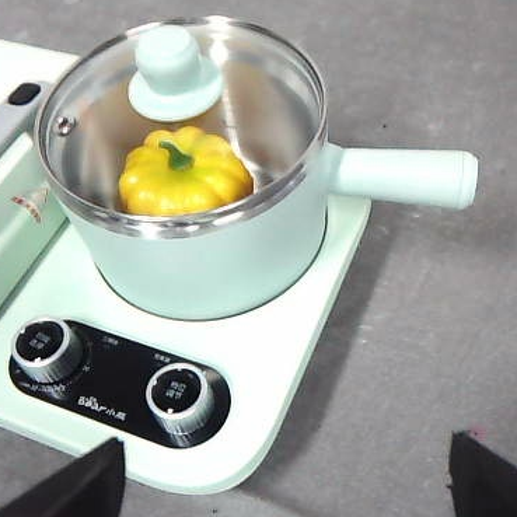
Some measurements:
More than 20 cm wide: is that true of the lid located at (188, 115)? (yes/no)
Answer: No.
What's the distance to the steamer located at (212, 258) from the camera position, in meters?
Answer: Somewhere near 0.324 m.
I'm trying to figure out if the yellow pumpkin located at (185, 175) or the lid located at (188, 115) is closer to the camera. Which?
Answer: Looks like the lid.
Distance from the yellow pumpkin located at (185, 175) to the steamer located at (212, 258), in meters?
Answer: About 0.071 m.
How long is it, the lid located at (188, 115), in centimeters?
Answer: close to 15.2 cm
